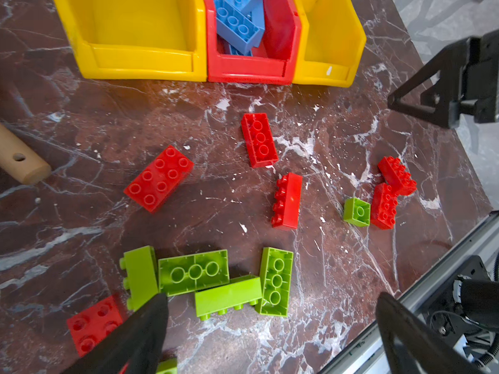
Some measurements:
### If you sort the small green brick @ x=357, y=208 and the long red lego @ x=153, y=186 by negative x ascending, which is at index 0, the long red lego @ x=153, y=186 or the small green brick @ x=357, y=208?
the small green brick

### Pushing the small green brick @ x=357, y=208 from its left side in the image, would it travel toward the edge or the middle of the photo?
the edge

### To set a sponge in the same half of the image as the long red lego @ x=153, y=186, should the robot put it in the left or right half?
left

